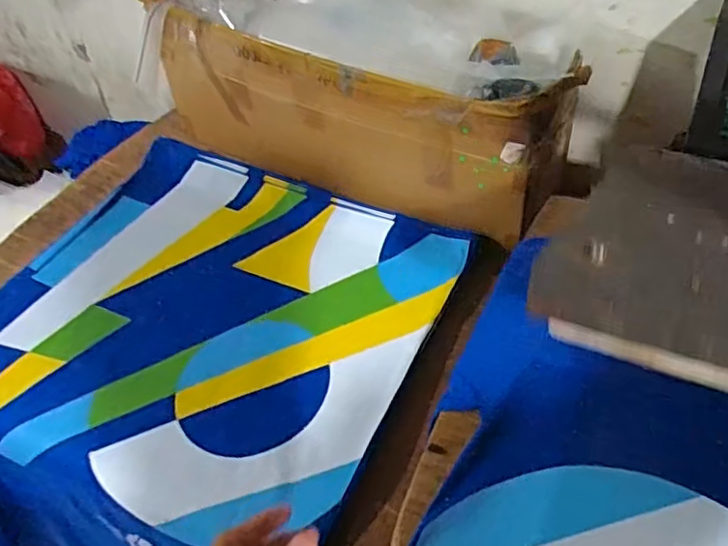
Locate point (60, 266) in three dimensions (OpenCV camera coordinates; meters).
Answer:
(-0.425, -0.013, 0.950)

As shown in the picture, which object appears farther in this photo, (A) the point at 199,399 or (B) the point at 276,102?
(B) the point at 276,102

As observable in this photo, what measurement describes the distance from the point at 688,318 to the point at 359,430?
0.485 m

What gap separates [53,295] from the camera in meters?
0.929

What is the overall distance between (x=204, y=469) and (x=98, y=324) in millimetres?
275

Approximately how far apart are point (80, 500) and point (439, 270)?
0.514 meters

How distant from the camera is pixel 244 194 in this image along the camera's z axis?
0.995 meters

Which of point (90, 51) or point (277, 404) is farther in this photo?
point (90, 51)

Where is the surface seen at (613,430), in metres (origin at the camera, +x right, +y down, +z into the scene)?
(0.212, 0.133, 0.518)

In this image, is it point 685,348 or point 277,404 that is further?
point 277,404

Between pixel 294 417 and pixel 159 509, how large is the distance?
0.540 ft

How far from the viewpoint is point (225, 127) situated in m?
1.071

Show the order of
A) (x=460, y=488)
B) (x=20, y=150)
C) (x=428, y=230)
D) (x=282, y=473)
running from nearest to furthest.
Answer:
(x=460, y=488) < (x=282, y=473) < (x=428, y=230) < (x=20, y=150)

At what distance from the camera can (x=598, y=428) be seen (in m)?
0.520

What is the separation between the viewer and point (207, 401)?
2.555 feet

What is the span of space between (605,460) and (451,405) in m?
0.136

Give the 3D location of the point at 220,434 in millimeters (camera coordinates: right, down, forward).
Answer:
(-157, 179, 745)

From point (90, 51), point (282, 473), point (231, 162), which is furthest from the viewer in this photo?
point (90, 51)

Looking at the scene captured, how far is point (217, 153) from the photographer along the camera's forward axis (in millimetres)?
1112

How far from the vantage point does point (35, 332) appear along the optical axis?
914 millimetres

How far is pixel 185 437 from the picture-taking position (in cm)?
74.7

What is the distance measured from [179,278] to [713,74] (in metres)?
0.733

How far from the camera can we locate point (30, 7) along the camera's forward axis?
143.5cm
